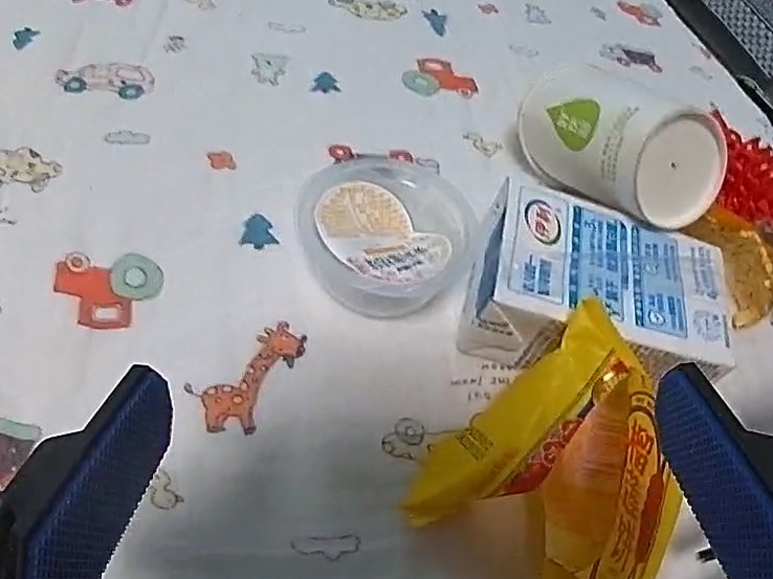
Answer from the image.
[request] Quick check: the paper cup wider than 10 cm?
A. No
B. Yes
[reply] A
[request] From where this photo was taken, how far away is the yellow snack packet seen at (569,430)?
A. 31.8 cm
B. 7.1 cm
C. 11.7 cm
D. 19.3 cm
[reply] D
[request] Could you estimate how far the paper cup is from the camera?
A. 14.5 cm
B. 8.5 cm
C. 25.0 cm
[reply] C
